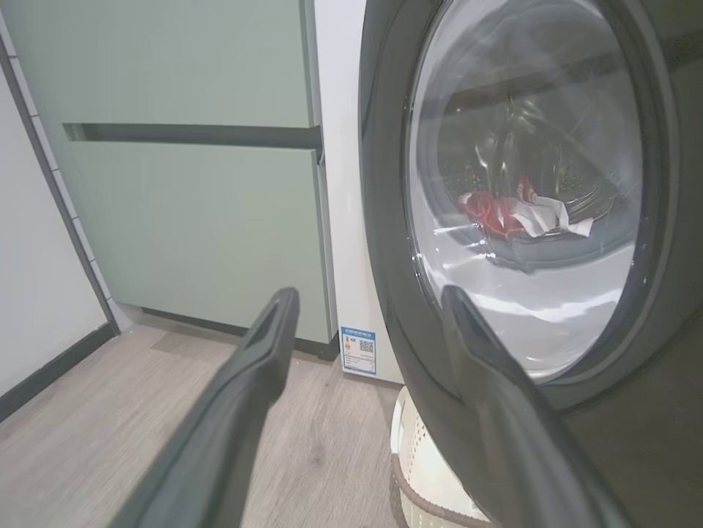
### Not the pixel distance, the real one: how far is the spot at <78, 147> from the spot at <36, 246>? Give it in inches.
approximately 9.0 in

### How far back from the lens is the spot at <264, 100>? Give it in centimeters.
approximately 54.4 cm

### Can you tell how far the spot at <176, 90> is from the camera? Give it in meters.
approximately 0.589 m

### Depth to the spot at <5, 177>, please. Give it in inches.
approximately 27.5 in

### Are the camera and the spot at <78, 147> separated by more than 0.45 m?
yes

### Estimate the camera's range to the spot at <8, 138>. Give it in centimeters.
approximately 69.4 cm

